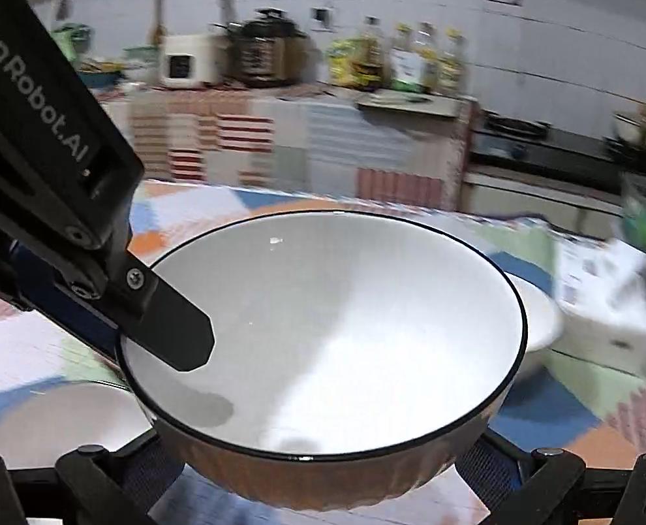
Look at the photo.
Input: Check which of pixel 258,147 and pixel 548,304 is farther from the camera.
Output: pixel 258,147
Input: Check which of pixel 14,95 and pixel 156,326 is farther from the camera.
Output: pixel 156,326
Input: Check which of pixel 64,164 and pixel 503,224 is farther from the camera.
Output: pixel 503,224
